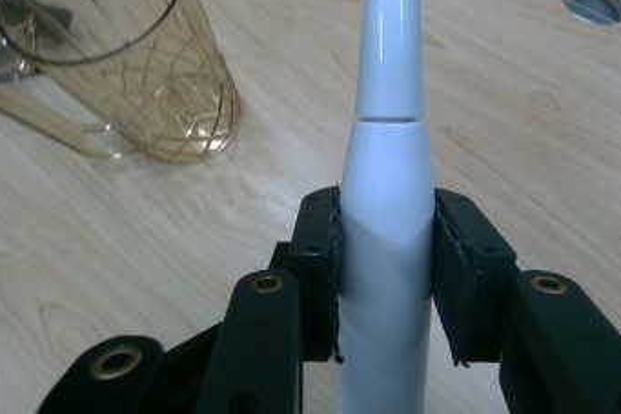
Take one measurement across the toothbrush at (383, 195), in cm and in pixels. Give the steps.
True size ≈ 2.1 cm
Endpoints: (341, 195), (434, 195)
Apparent size = 434 - 341 = 93 px
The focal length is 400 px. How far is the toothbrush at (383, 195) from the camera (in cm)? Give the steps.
Distance from the camera = focal length * true size / apparent size = 400 * 2.1 / 93 = 9.0 cm
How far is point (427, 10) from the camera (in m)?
0.282
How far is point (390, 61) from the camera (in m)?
0.083
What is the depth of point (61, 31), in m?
0.191
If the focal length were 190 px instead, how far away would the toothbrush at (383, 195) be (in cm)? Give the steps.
Distance from the camera = focal length * true size / apparent size = 190 * 2.1 / 93 = 4.3 cm
